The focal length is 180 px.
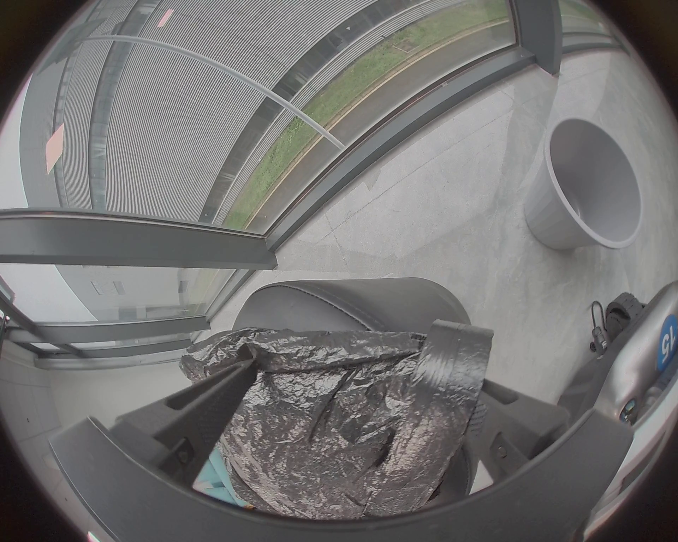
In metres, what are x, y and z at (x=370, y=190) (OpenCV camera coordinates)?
(0.104, -0.259, 0.544)

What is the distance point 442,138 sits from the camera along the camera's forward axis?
16.72 inches

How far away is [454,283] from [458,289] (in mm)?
18

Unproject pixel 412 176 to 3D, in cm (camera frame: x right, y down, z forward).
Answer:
(22.2, -28.4, 48.1)

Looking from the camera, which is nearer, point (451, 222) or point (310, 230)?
point (451, 222)

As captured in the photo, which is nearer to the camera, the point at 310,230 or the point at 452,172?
the point at 452,172

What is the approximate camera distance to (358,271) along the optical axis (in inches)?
21.95

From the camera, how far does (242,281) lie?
0.921 meters

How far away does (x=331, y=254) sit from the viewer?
0.617 meters

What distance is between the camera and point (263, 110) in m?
0.346

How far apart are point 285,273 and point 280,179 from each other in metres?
0.370

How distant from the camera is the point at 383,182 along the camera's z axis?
52.2 centimetres

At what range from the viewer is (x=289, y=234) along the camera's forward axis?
2.322 ft

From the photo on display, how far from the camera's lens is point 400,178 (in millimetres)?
496

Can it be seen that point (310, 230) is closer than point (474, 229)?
No

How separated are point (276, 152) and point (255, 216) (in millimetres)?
275

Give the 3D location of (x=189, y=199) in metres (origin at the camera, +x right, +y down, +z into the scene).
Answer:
(-0.467, -0.226, 0.447)

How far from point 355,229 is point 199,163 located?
1.656 ft

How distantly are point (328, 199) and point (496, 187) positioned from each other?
1.721 ft

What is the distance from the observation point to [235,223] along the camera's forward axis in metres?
0.638

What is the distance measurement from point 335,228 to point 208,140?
0.463 meters
